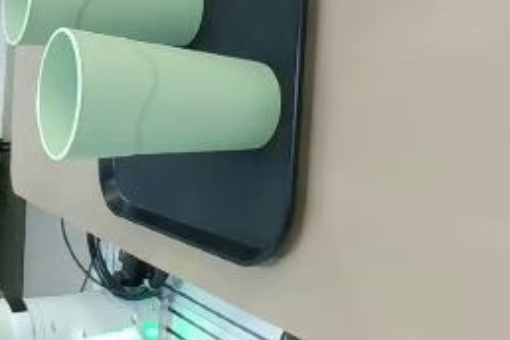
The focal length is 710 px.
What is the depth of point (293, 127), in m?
0.49
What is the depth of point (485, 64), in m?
0.35
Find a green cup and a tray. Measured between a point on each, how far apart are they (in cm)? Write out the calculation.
Green cup: at (117, 95), depth ≈ 44.1 cm
Tray: at (226, 202), depth ≈ 57.4 cm
Gap in the image plane ≈ 10.7 cm
Depth gap = 57.4 − 44.1 = 13.3 cm
Total distance = √(gap in the image plane² + depth gap²) = √(10.7² + 13.3²) = 17.1 cm
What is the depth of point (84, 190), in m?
0.86
